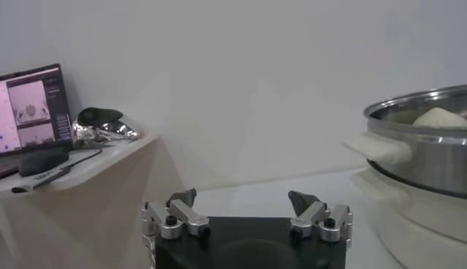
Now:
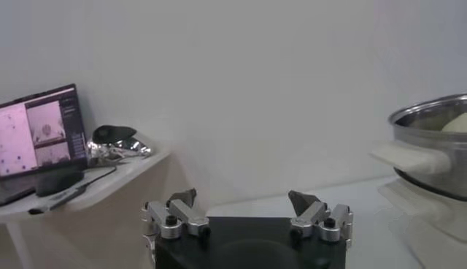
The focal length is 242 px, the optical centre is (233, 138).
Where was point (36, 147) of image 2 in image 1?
[19, 127]
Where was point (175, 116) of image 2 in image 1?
[163, 101]
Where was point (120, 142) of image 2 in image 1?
[106, 125]
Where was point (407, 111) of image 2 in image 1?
[382, 105]
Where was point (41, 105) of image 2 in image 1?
[24, 84]
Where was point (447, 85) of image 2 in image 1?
[426, 82]
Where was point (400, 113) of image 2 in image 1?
[375, 107]
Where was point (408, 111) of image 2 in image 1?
[383, 105]
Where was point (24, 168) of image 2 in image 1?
[7, 148]
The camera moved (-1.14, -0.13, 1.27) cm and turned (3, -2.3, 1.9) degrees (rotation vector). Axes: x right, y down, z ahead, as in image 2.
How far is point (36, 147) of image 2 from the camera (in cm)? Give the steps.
Same point in image 1: (19, 127)
Lens distortion: small
Corrected for the turn = (19, 127) rotated by (-3, 2.3, -1.9) degrees = (36, 147)
Parallax in x = 36 - 36 = 0 px, too small to triangulate
Depth by eye ≈ 79.4 cm
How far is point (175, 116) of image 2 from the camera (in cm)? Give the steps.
Same point in image 1: (163, 101)
Lens distortion: small
Corrected for the turn = (163, 101) rotated by (-3, 2.3, -1.9) degrees = (173, 116)
Parallax in x = 173 - 175 = -2 px, too small to triangulate
Depth by eye ≈ 73.0 cm
